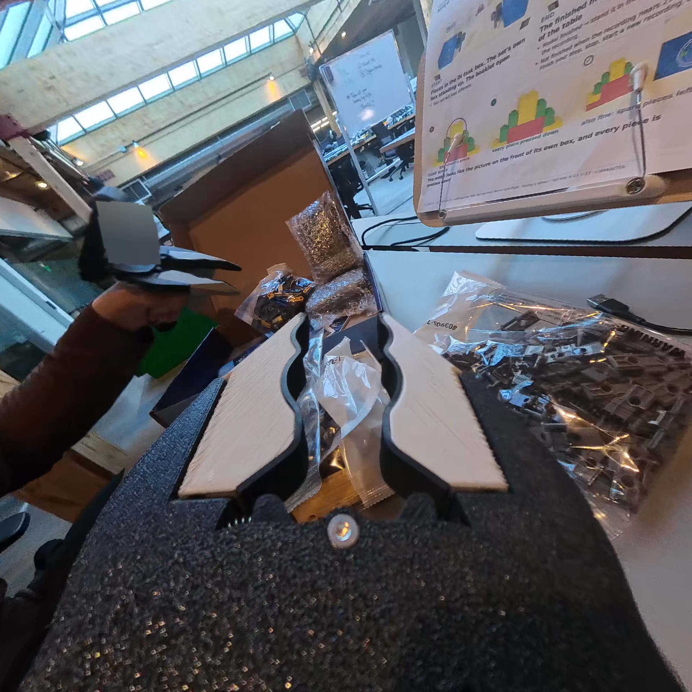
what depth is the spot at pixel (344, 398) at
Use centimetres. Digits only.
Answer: 21.1
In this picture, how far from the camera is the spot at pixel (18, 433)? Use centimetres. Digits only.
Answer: 39.8
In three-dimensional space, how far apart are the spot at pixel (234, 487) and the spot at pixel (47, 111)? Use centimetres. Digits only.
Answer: 617.1
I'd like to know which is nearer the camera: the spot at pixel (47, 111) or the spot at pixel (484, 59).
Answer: spot at pixel (484, 59)
